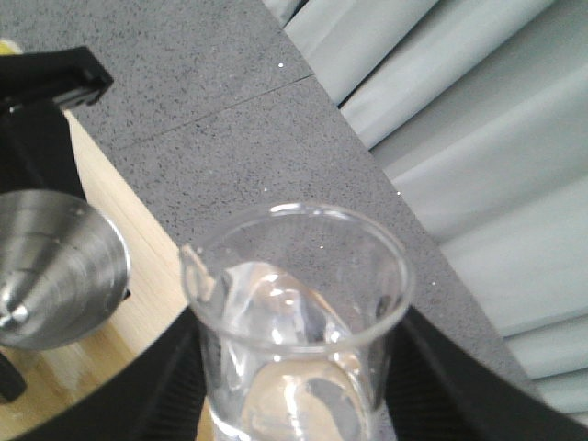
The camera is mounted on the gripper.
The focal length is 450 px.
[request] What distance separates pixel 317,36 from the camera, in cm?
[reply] approximately 53.7 cm
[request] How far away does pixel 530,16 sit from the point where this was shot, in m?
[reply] approximately 0.413 m
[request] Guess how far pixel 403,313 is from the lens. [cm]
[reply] approximately 10.3 cm
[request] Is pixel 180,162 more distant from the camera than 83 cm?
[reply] no
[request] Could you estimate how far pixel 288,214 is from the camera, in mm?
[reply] approximately 148 mm
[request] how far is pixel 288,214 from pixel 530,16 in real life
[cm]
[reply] approximately 38.5 cm
